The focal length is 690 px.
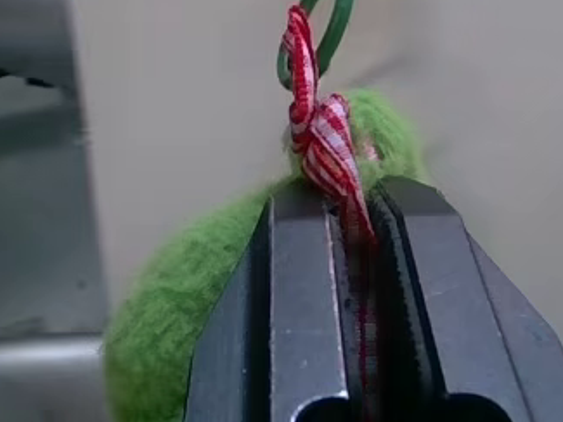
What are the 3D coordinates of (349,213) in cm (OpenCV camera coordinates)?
(0.8, 0.0, 8.5)

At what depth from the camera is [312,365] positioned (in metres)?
0.063

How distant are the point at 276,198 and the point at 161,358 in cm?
3.0

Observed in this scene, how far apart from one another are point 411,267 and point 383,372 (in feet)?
0.043

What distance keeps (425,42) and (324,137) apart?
0.054 meters

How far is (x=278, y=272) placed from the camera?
0.232 feet

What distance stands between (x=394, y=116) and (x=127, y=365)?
2.06 inches

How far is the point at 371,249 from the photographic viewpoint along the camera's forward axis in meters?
0.084

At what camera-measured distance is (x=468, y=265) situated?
0.071 m

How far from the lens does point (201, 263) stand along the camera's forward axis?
0.326ft

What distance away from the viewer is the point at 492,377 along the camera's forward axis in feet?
0.205

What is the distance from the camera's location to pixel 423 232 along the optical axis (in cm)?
7.5

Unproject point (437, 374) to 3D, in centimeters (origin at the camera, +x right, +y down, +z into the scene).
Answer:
(1.4, 1.5, 6.3)

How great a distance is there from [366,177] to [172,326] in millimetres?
34

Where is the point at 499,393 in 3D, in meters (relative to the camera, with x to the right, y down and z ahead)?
(0.019, 0.016, 0.061)

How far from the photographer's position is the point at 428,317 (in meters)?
0.066

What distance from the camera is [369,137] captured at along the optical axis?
0.098 meters

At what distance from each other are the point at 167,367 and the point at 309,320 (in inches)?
1.44
